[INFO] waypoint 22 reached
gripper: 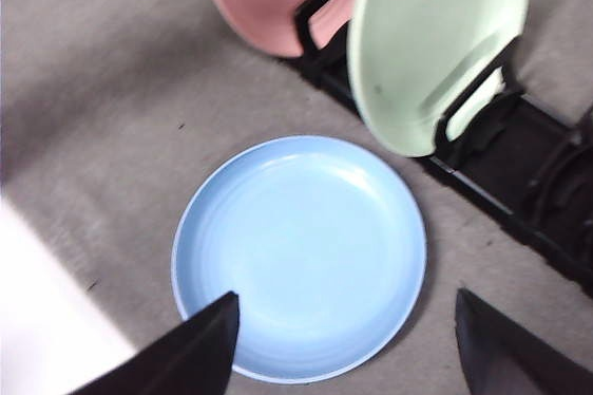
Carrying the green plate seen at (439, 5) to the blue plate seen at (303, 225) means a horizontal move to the left in the frame.
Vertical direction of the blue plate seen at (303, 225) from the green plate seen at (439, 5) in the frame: down
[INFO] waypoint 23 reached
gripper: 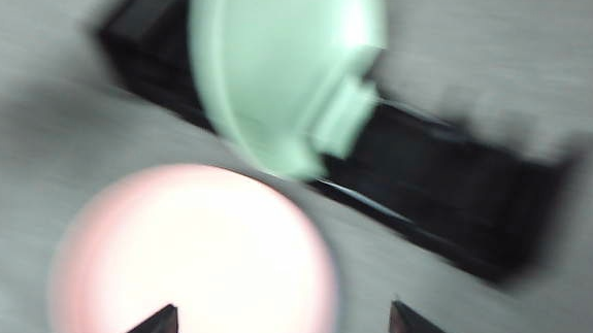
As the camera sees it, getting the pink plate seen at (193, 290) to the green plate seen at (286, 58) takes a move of 7.7 centimeters right, 18.8 centimeters up and 1.4 centimeters back.
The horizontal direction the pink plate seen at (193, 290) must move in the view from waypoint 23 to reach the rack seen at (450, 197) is right.
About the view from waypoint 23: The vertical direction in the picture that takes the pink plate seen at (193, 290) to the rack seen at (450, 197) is up.
